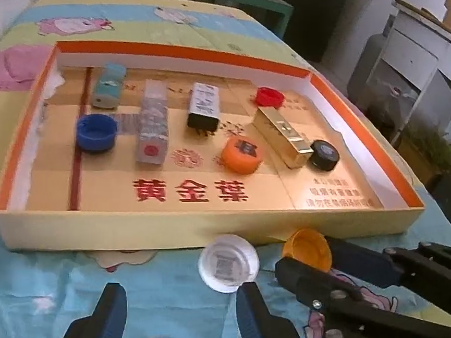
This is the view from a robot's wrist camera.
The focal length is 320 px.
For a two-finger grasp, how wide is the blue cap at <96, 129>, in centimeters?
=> 2.9 cm
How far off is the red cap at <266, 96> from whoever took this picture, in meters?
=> 0.306 m
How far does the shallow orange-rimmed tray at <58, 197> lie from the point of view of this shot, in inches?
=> 7.3 in
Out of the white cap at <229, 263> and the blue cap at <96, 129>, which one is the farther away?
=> the blue cap
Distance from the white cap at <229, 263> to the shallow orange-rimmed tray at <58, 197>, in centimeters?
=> 10.8 cm
